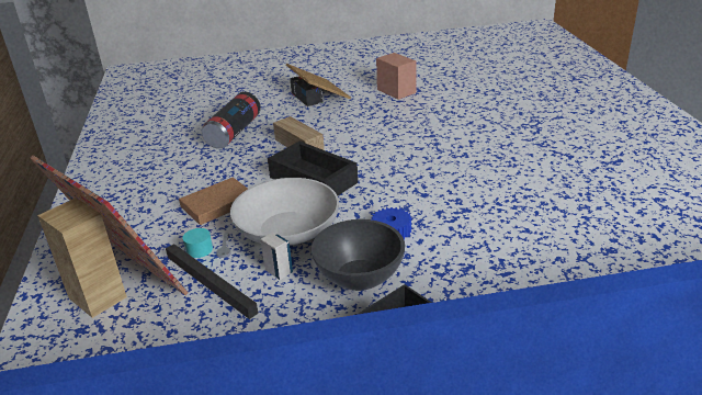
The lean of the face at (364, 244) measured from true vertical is 36°.
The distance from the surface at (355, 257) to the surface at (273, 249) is 11 centimetres.
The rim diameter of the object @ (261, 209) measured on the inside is 14 centimetres.
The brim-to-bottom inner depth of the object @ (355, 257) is 4 centimetres.
